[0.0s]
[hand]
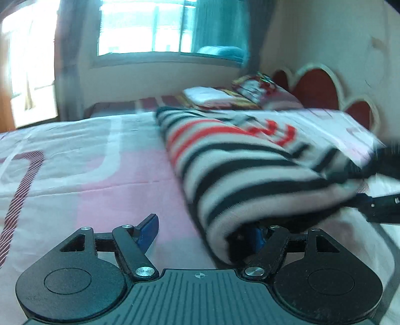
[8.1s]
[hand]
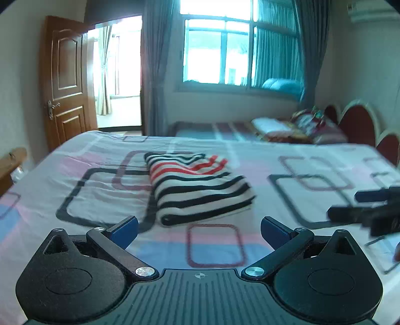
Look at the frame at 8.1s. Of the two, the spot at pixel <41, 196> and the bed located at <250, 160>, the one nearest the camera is the spot at pixel <41, 196>.
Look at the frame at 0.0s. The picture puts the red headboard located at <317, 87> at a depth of 1.42 m.
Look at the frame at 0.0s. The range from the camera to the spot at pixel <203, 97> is 1.33 m.
